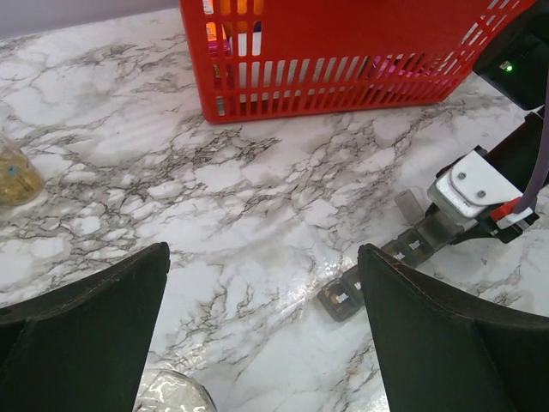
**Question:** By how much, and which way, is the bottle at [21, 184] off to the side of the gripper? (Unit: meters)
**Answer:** That's 0.263 m to the left.

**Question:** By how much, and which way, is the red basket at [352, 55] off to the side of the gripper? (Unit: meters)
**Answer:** Roughly 0.094 m to the right for the red basket.

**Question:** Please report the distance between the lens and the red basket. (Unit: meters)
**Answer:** Maybe 0.388 m.

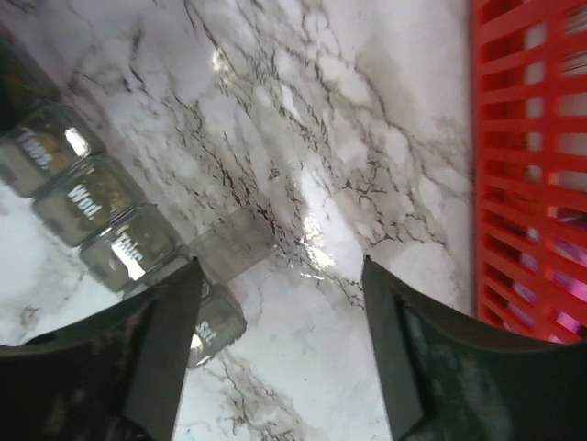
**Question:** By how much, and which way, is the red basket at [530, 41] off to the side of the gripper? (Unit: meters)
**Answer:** That's 0.106 m to the right.

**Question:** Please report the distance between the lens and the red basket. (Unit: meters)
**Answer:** Maybe 0.151 m.

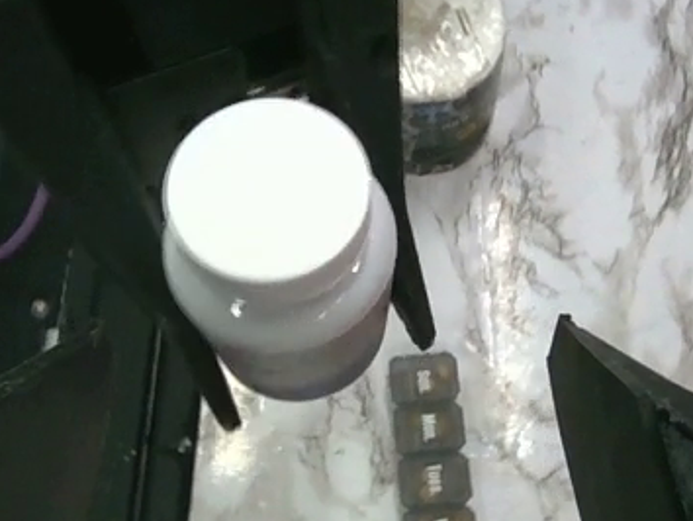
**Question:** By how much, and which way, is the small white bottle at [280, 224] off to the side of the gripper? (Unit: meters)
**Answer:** That's 0.008 m to the left.

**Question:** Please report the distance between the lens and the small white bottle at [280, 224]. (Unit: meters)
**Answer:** Maybe 0.140 m.

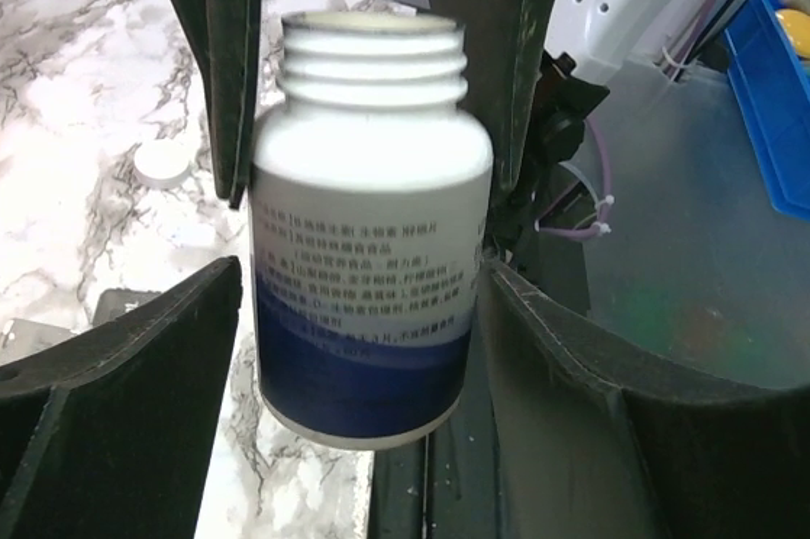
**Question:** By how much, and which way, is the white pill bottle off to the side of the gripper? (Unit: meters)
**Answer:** That's 0.004 m to the right.

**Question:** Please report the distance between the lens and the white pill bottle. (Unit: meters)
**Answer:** Maybe 0.092 m.

